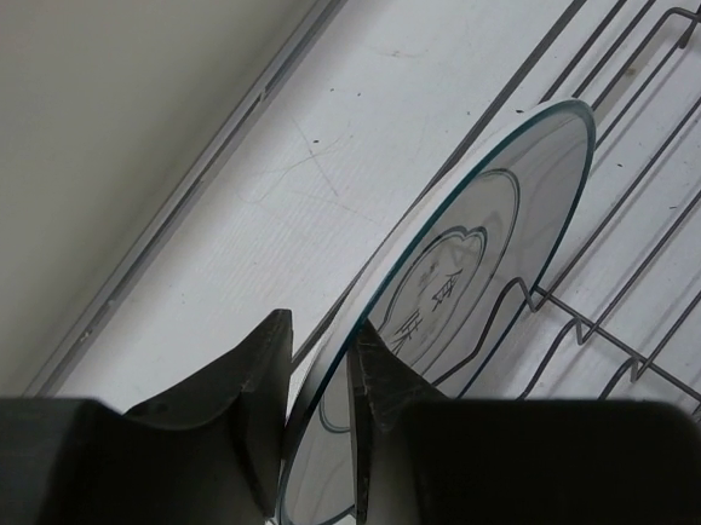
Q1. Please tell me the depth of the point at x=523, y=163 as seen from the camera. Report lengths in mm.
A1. about 178 mm

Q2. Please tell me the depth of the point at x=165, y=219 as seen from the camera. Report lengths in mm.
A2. about 392 mm

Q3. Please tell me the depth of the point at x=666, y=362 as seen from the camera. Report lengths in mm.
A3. about 273 mm

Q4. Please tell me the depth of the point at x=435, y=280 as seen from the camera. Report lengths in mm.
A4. about 193 mm

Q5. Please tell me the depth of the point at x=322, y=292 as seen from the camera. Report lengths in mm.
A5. about 338 mm

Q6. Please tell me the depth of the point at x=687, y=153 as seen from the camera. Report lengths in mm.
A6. about 296 mm

